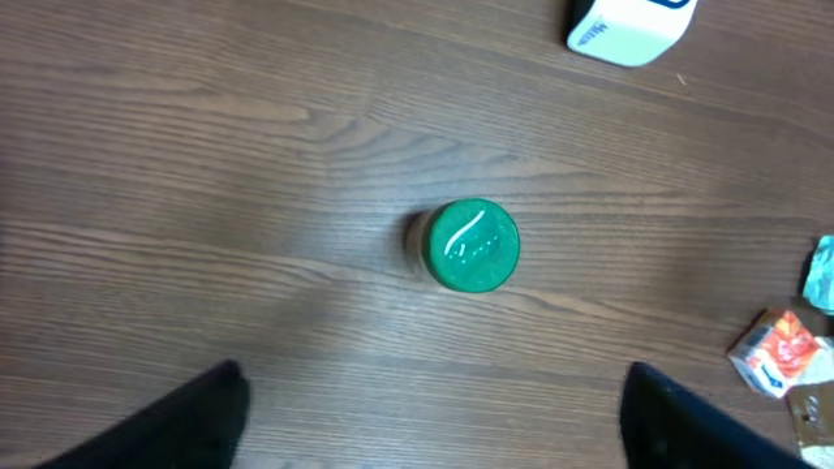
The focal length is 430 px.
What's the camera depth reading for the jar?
28.4 centimeters

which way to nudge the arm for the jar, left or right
right

